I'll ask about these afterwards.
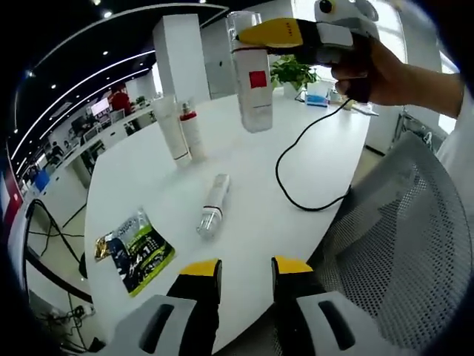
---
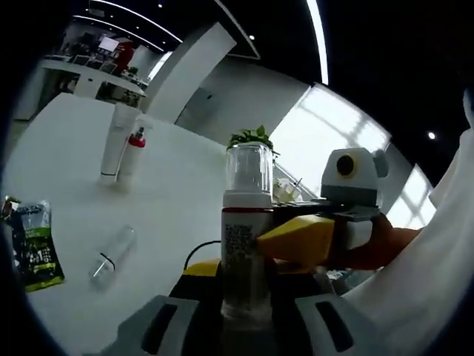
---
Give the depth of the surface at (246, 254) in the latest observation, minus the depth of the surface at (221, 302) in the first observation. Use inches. -2.7 inches.
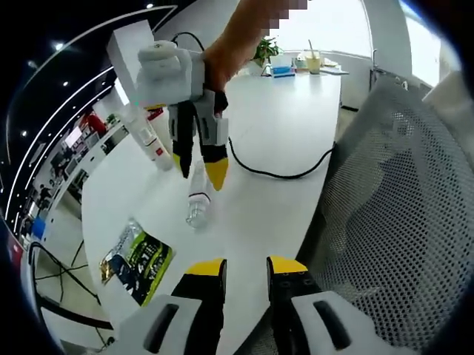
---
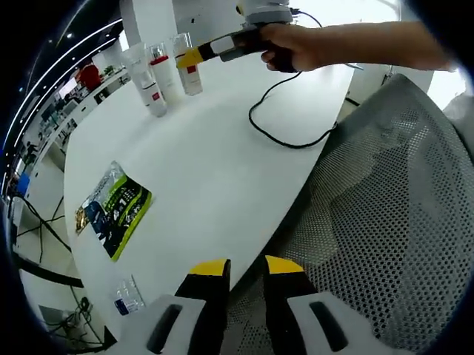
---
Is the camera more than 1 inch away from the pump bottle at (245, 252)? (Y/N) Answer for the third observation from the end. Y.
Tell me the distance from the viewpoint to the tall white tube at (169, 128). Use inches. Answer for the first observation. 12.1 inches.
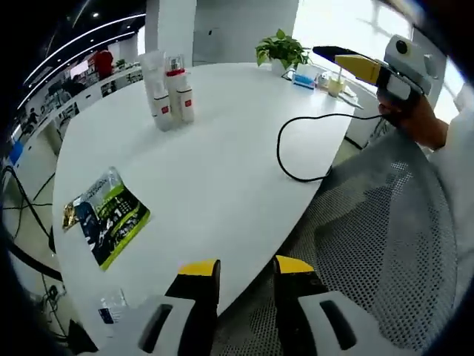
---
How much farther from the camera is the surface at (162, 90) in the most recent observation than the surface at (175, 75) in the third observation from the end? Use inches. 5.0 inches.
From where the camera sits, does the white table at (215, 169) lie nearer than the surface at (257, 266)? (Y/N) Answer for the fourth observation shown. N.
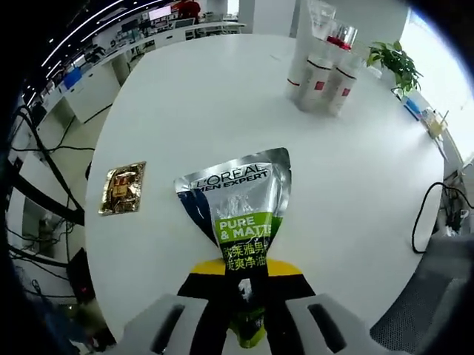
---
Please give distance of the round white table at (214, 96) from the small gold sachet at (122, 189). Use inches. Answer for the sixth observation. 7.4 inches.
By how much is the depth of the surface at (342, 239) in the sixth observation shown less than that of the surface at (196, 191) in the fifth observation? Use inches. 3.4 inches.
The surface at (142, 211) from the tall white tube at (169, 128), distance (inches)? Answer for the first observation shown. 7.5 inches.
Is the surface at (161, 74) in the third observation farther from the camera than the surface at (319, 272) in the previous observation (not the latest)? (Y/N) N.
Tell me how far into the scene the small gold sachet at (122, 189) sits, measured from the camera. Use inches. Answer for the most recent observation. 5.5 inches.
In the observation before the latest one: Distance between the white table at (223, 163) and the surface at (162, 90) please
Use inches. 7.8 inches.
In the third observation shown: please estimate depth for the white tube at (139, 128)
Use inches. 10.6 inches.
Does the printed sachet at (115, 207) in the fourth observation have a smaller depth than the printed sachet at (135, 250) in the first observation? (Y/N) Y.
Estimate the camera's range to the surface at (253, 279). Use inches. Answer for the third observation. 6.0 inches.
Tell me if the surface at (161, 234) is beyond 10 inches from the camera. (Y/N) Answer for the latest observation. N.
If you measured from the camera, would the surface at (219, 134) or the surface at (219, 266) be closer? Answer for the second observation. The surface at (219, 266).
